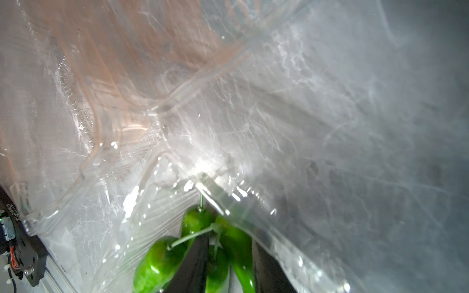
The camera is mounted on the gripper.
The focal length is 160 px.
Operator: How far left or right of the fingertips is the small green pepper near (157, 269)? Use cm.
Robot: 4.6 centimeters to the left
